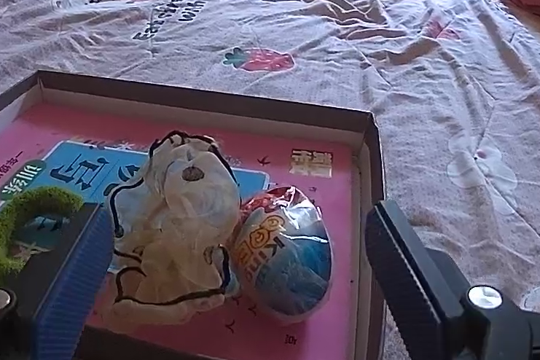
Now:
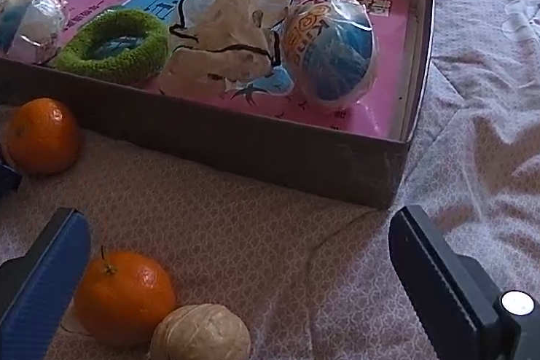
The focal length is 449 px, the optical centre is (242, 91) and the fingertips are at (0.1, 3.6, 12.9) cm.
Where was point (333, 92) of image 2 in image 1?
[289, 310]
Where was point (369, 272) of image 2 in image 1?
out of view
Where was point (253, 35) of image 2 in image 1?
[205, 272]
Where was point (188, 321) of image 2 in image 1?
out of view
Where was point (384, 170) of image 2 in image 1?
out of view
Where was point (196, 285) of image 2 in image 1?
out of view
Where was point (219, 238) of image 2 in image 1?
out of view
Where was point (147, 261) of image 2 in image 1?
out of view
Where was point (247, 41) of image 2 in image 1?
[199, 281]
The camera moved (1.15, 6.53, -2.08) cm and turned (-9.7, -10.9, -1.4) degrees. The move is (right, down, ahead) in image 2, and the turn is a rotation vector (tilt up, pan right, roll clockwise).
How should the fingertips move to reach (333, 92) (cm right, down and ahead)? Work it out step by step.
In image 1: (289, 310)
Lens distortion: too large to triangulate
Depth by eye ≈ 20.5 cm
Right of the camera = (x − centre x) × depth ÷ focal length = (333 − 242) × 20.5 ÷ 449 = 4.2 cm
Down from the camera = (y − centre y) × depth ÷ focal length = (92 − 91) × 20.5 ÷ 449 = 0.0 cm
From the fingertips = (right, down, depth) − fingertips = (4.2, 0.0, 20.5) − (0.1, 3.6, 12.9) = (4.1, -3.6, 7.6) cm
Between the fingers? no
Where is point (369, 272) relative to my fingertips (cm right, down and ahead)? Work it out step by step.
In image 1: out of view, so can't triangulate
Depth by eye ≈ 15.8 cm
Right of the camera ≈ 4.9 cm
Down from the camera ≈ 6.9 cm
From the fingertips = (right, down, depth) − fingertips = (4.9, 6.9, 15.8) − (0.1, 3.6, 12.9) = (4.8, 3.3, 2.9) cm
Between the fingers? no
